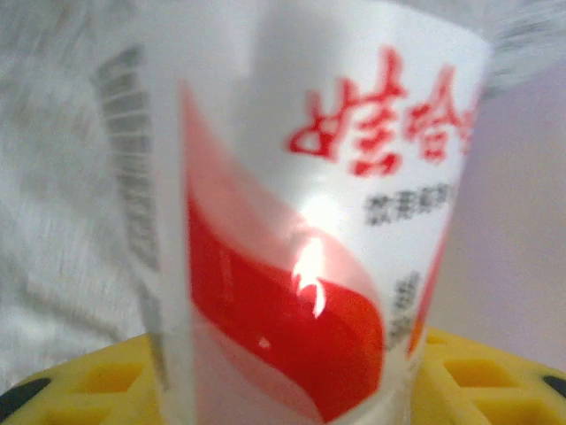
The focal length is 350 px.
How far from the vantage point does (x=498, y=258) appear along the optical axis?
0.478m

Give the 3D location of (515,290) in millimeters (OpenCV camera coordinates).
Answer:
(305, 104, 460)

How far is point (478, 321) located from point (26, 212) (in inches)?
20.70

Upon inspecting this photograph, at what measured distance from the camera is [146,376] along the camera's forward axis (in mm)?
65

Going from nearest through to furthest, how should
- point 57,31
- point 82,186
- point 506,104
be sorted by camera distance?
point 82,186, point 57,31, point 506,104

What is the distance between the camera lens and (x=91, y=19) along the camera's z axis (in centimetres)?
35.3

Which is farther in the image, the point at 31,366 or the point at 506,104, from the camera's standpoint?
the point at 506,104

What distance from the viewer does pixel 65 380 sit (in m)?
0.063

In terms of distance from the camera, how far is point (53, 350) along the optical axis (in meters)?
0.259

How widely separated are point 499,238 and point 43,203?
21.46 inches

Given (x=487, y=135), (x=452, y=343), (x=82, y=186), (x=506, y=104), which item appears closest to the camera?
(x=452, y=343)

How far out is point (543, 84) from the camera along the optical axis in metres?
0.429

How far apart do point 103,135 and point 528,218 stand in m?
0.553

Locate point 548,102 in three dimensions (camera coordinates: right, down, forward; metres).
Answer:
(0.339, -0.144, 0.445)

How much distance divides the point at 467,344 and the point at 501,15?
0.442 metres

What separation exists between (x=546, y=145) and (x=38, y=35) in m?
0.637

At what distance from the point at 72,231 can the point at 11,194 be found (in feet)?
0.173

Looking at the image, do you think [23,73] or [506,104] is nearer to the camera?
[23,73]

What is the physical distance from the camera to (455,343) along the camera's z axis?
75 millimetres

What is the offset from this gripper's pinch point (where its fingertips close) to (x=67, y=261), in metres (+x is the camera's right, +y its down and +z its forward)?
(-0.181, 0.005, 0.187)

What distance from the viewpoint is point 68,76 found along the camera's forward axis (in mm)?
324

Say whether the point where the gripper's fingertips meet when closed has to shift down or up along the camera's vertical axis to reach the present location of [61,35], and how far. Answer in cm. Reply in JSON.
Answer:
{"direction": "up", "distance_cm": 20.6}

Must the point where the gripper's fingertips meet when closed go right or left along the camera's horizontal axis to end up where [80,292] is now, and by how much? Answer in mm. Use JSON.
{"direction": "left", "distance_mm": 169}

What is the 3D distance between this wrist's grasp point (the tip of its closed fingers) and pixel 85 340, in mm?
249

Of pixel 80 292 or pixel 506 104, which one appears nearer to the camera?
pixel 80 292

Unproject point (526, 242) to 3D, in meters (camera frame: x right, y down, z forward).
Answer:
(0.334, 0.041, 0.479)

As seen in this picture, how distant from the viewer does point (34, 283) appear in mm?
264
